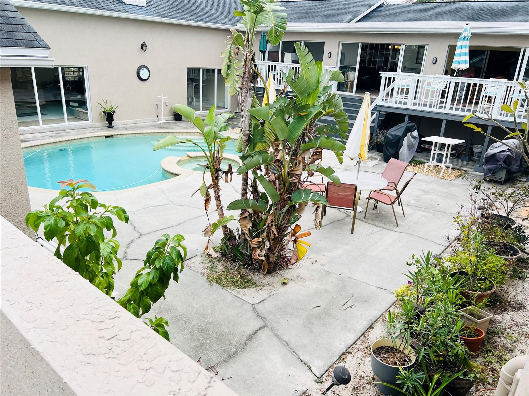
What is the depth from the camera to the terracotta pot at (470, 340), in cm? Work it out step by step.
Edges: (480, 328), (471, 354)
Physical size across the line of sight ≈ 27.6 cm
Size in the image = √((480 - 471)² + (354 - 328)²) = 28 px
Focal length ≈ 370 px
Distance = focal length · physical size / size in the image = 370 · 27.6 / 28 = 364.7 cm
